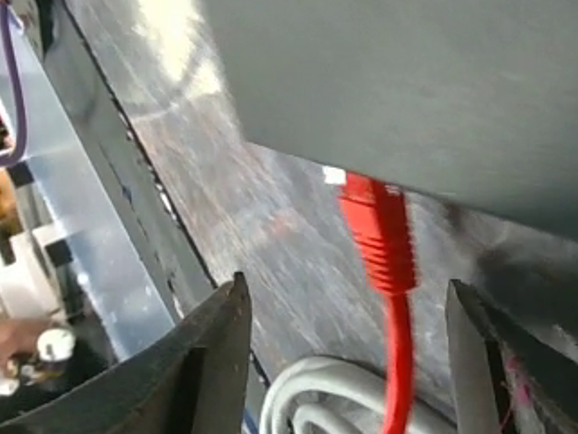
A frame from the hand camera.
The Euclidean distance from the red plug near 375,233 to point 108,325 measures 712 mm.
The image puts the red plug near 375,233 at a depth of 142 mm.
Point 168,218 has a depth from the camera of 365 mm.
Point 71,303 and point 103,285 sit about 258 mm from each other.
